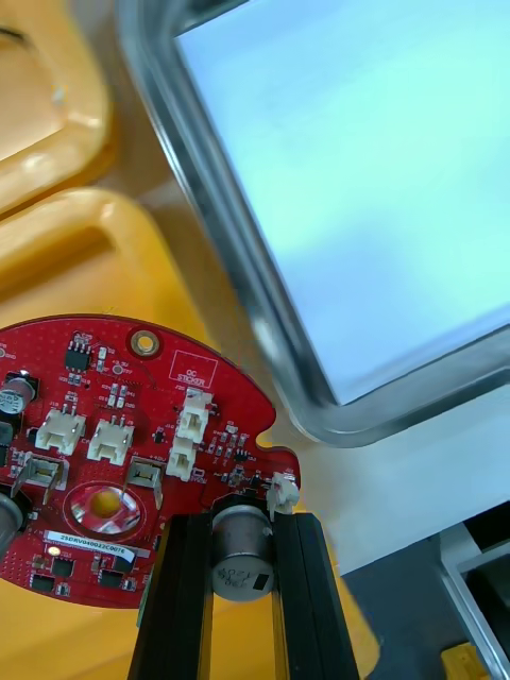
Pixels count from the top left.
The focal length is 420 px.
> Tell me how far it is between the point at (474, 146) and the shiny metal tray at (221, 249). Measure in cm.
14.7 cm
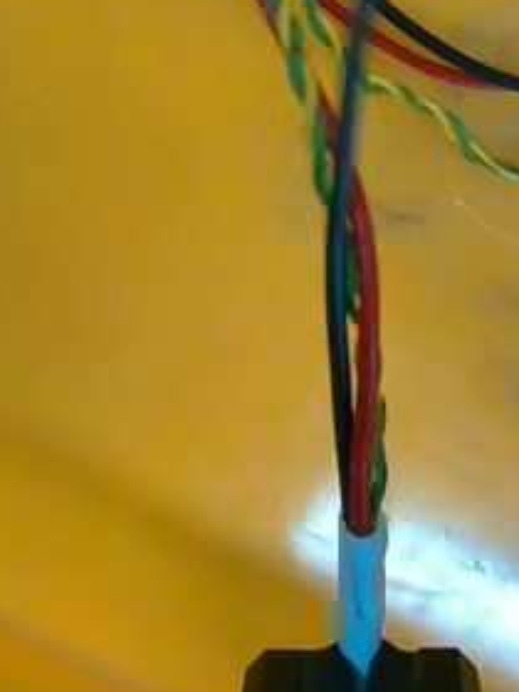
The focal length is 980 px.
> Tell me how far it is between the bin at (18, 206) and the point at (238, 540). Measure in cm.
7.1 cm
